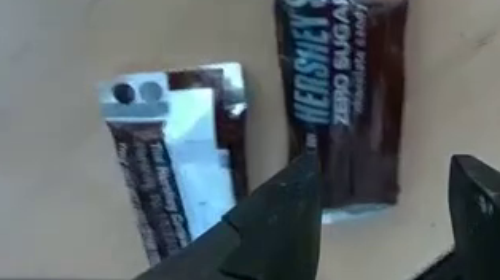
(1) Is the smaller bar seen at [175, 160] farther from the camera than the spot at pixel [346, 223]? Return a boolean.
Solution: false
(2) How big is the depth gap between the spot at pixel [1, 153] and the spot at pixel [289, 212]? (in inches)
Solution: Depth-wise, the spot at pixel [1, 153] exceeds the spot at pixel [289, 212] by 2.1 inches.
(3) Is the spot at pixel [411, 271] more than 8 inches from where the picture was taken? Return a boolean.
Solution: false
